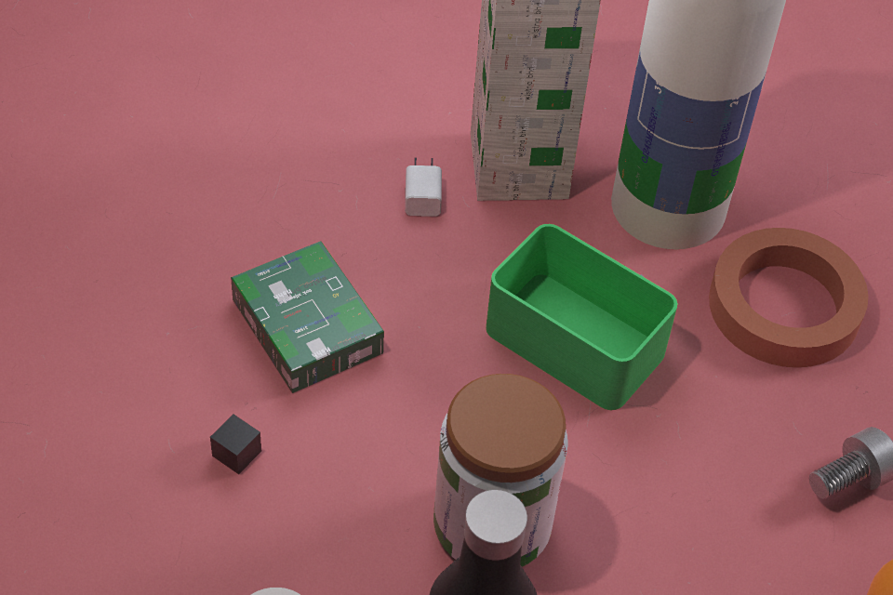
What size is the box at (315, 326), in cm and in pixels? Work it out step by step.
True size ~ 9.6 cm
Edge pixels: (273, 260), (343, 370)
Apparent size = sqrt((343 - 273)**2 + (370 - 260)**2) = 130 px
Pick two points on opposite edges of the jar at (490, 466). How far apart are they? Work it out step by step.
True size ~ 7.5 cm
Edge pixels: (438, 461), (562, 475)
Apparent size = sqrt((562 - 438)**2 + (475 - 461)**2) = 125 px
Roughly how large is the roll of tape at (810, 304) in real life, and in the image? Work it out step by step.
True size ~ 10.9 cm
Edge pixels: (714, 273), (862, 322)
Apparent size = sqrt((862 - 714)**2 + (322 - 273)**2) = 156 px
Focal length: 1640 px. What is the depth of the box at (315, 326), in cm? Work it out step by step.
Distance = focal length * true size / apparent size = 1640 * 9.6 / 130 = 121.1 cm
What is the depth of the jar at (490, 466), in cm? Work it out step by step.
Distance = focal length * true size / apparent size = 1640 * 7.5 / 125 = 98.4 cm
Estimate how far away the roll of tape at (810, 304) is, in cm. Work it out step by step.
Distance = focal length * true size / apparent size = 1640 * 10.9 / 156 = 114.6 cm
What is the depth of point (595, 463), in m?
1.102
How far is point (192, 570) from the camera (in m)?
1.037
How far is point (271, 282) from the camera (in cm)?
115.0
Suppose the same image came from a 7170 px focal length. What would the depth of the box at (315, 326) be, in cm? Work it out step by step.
Distance = focal length * true size / apparent size = 7170 * 9.6 / 130 = 529.5 cm
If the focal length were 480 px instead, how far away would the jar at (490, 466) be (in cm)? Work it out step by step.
Distance = focal length * true size / apparent size = 480 * 7.5 / 125 = 28.8 cm
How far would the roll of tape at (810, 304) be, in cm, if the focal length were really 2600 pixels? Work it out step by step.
Distance = focal length * true size / apparent size = 2600 * 10.9 / 156 = 181.7 cm
